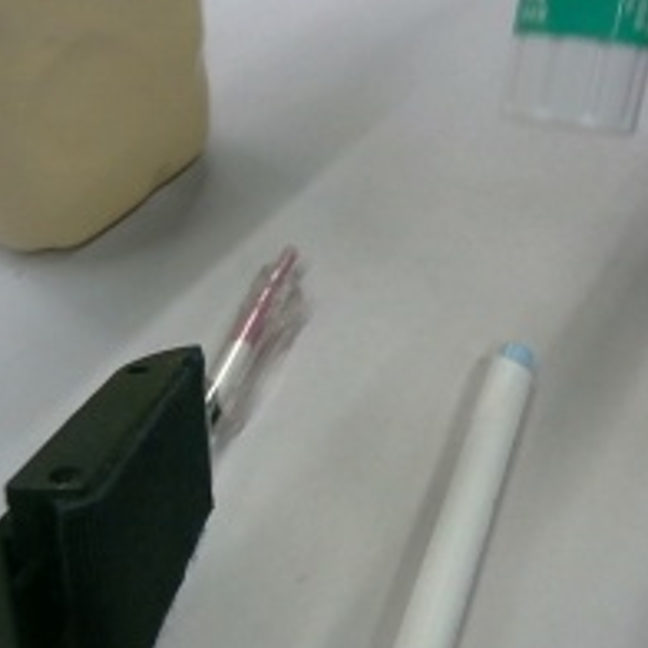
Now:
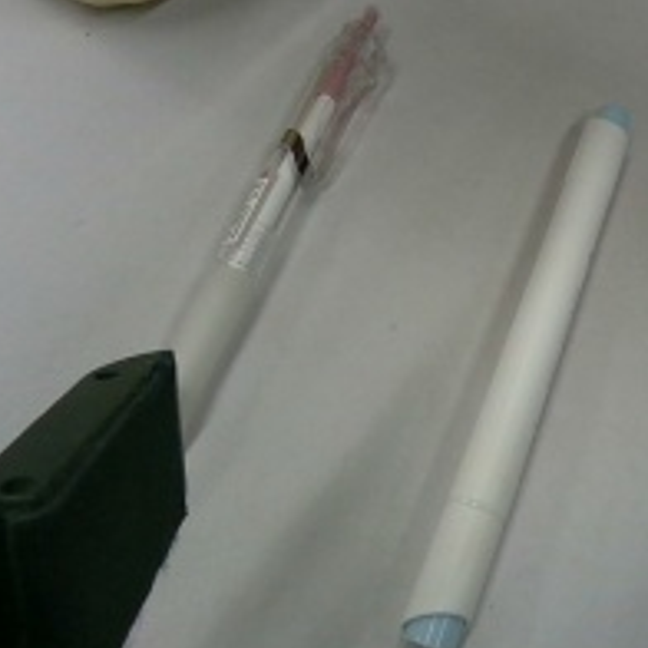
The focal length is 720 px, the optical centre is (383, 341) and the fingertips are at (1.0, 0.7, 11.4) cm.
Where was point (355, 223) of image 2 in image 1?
[266, 469]
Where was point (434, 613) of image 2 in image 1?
out of view
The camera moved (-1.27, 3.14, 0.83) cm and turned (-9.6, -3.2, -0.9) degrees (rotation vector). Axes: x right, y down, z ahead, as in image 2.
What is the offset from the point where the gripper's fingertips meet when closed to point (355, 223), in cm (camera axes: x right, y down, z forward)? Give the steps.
Same point in image 1: (266, 469)
Lens distortion: small
Without the rotation = (266, 469) rotated by (9.6, 3.2, 0.9) degrees = (307, 345)
Disparity in y = 345 - 223 = 122 px
Pixels from centre = 345 - 341 = 4 px
Depth = (focal length * move down - pixels from centre * move ahead) / disparity = (720 * 3.14 - 4 * 0.83) / 122 = (2260.8 - 3.32) / 122 = 2257.48 / 122 = 18.5 cm
Right of the camera = (x - centre x) * depth / focal length = (355 - 383) * 18.5 / 720 = -0.7 cm
Down from the camera = (y - centre y) * depth / focal length = (223 - 341) * 18.5 / 720 = -3.0 cm
Offset = (right, down, depth) - fingertips = (-0.7, -3.0, 18.5) - (1.0, 0.7, 11.4) = (-1.7, -3.7, 7.1) cm
Between the fingers? no
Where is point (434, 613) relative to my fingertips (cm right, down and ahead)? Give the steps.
Same point in image 1: out of view, so can't triangulate
Depth: about 13.7 cm
Right of the camera = (x - centre x) * depth / focal length = (434 - 383) * 13.7 / 720 = 1.0 cm
Down from the camera = (y - centre y) * depth / focal length = (613 - 341) * 13.7 / 720 = 5.2 cm
Offset = (right, down, depth) - fingertips = (1.0, 5.2, 13.7) - (1.0, 0.7, 11.4) = (0.0, 4.5, 2.3) cm
Between the fingers? no
